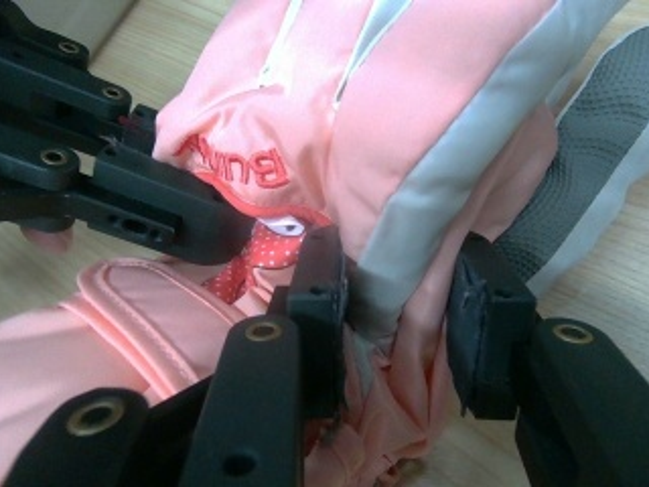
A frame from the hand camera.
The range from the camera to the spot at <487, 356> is 2.9 inches.
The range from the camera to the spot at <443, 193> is 2.9 inches.
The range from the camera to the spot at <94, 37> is 9.9 inches.
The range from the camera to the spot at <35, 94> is 4.9 inches.
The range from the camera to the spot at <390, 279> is 3.3 inches.
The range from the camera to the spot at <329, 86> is 3.2 inches.
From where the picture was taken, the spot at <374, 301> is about 3.5 inches away.
